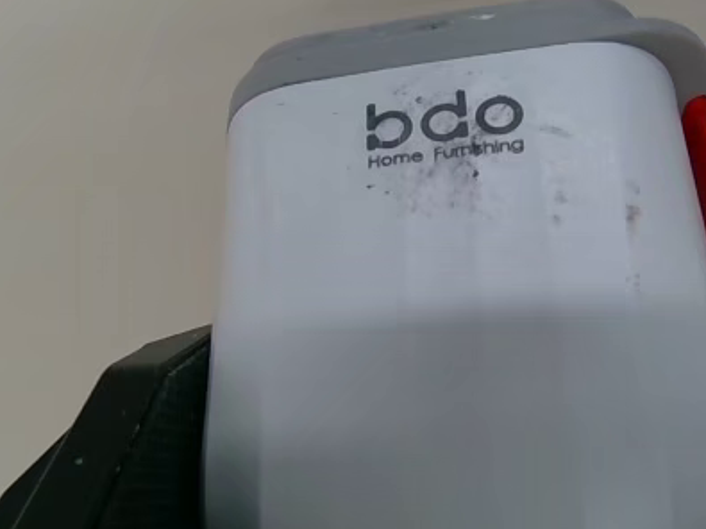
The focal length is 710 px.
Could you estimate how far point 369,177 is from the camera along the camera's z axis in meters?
0.09

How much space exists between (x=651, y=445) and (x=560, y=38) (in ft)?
0.17

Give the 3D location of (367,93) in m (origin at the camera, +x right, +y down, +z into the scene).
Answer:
(0.002, -0.022, 0.091)

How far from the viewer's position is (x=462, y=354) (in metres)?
0.07

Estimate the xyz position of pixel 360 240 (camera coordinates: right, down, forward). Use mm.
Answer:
(1, -3, 81)

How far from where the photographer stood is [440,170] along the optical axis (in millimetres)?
83

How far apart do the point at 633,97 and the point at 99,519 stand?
0.244 feet

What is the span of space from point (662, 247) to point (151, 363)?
59 mm

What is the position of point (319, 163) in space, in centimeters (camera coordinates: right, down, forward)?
(-0.4, -1.2, 8.8)

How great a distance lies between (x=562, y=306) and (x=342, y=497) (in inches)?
1.18

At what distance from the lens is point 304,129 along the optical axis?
0.09 metres

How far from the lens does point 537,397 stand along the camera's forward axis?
0.225 feet

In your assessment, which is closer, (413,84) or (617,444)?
(617,444)

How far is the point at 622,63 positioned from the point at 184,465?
7.1cm

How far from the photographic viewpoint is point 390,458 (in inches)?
2.72

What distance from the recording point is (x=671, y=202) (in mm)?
80

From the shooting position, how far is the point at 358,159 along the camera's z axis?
3.41 inches

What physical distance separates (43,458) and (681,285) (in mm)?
67

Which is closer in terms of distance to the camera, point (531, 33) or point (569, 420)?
point (569, 420)

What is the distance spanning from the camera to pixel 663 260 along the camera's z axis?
7.5cm
